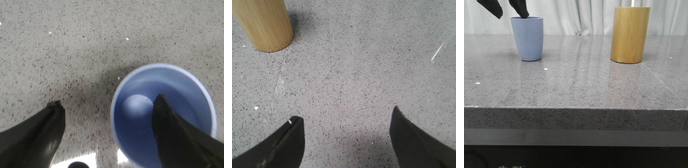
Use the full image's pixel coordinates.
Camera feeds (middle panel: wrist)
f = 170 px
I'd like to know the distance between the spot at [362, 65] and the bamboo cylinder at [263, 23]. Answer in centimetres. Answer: 17.6 centimetres.
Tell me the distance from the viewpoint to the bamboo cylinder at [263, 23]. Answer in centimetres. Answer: 26.6 centimetres.
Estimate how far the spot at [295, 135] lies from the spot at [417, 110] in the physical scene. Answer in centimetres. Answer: 22.9 centimetres.
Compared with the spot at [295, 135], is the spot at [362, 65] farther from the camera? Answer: Yes.
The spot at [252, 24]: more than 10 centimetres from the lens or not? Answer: Yes.
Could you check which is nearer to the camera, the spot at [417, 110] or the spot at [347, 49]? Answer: The spot at [417, 110].
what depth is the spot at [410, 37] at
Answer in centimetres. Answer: 35.3 centimetres.
